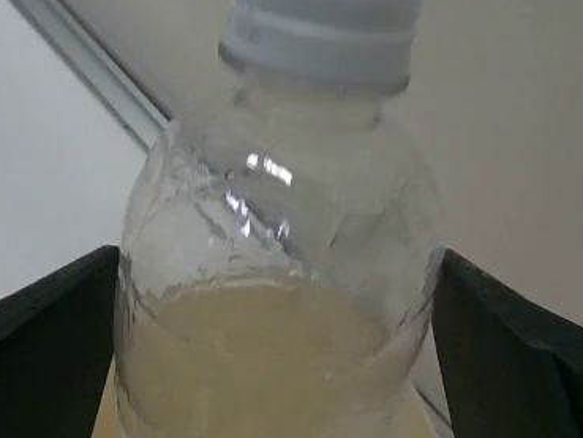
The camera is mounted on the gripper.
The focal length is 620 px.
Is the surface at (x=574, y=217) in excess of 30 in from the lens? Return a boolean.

false

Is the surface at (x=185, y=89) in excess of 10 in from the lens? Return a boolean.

true

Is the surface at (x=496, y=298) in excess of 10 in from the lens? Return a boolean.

false

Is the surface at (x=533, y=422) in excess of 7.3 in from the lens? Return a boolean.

false

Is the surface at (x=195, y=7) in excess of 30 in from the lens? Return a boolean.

false

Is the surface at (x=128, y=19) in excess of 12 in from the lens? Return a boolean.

true

